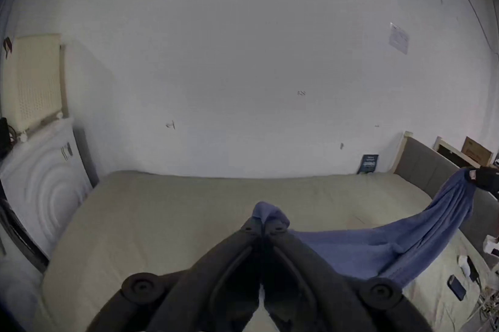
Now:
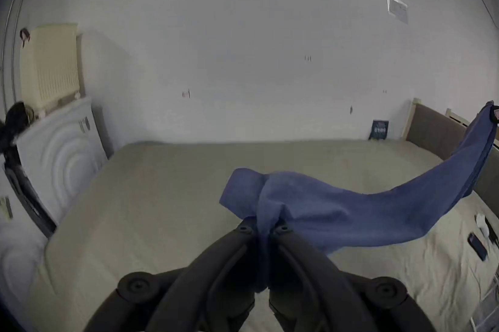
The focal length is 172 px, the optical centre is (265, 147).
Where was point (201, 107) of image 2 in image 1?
[186, 140]
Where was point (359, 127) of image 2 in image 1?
[349, 162]
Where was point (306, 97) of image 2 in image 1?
[296, 134]
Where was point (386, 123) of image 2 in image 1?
[375, 157]
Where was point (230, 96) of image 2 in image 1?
[217, 131]
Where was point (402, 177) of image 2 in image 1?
[387, 221]
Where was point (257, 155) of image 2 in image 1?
[243, 196]
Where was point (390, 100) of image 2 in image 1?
[382, 133]
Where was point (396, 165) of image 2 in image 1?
[382, 206]
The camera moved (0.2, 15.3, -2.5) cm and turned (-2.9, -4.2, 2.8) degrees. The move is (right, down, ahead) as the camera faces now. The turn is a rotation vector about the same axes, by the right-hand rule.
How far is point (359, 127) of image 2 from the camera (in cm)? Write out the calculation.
Same point in image 1: (349, 162)
Lens distortion: too large to triangulate
Estimated depth ~ 106.8 cm
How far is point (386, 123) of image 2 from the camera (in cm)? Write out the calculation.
Same point in image 1: (375, 157)
Lens distortion: too large to triangulate
Estimated depth ~ 108.5 cm
